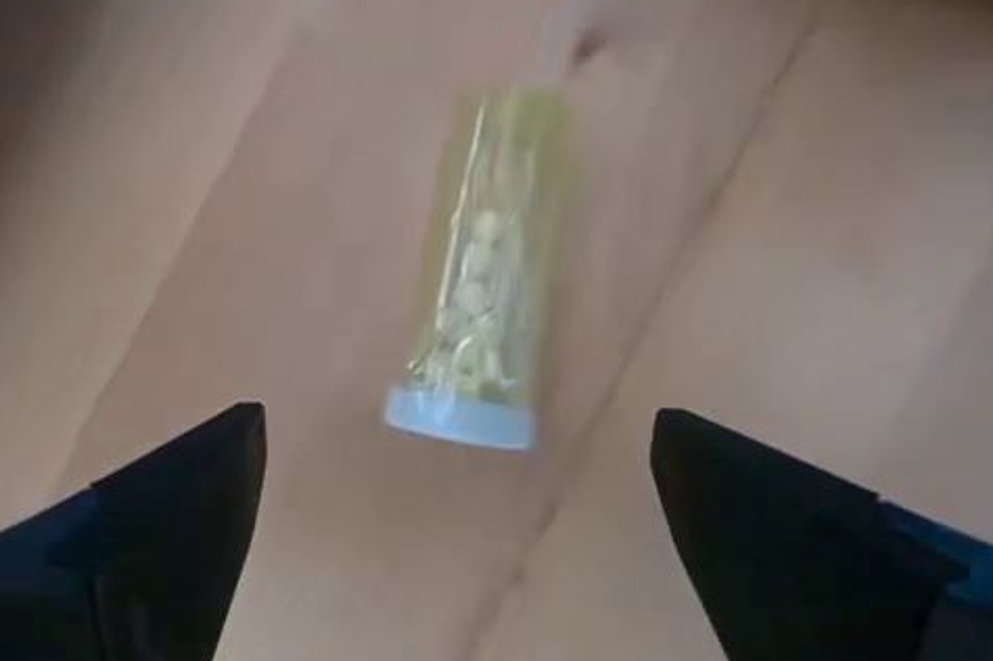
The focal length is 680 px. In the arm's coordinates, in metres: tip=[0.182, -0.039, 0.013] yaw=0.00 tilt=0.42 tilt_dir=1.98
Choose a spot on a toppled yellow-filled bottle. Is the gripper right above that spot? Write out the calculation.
Toppled yellow-filled bottle: at (465, 396)
Going straight down, the gripper lands at: (478, 407)
Offset right in the image ≈ -0.003 m
Offset up in the image ≈ 0.002 m
Image right, in the arm's axes = (cos(yaw), sin(yaw)) = (cos(0.00), sin(0.00)) = (1.000, 0.000)
Image up, in the arm's axes = (-sin(yaw), cos(yaw)) = (0.000, 1.000)
Move = offset right × image right + offset up × image up = -0.003 × (1.000, 0.000) + 0.002 × (0.000, 1.000) = (-0.003, 0.002) m
Target = tip + move = (0.182, -0.039) + (-0.003, 0.002) = (0.179, -0.037) m
Distance to move = √((-0.003)² + 0.002²) = 0.004 m
Lined up (within 0.02 m)? 0.004 < 0.02, so yes
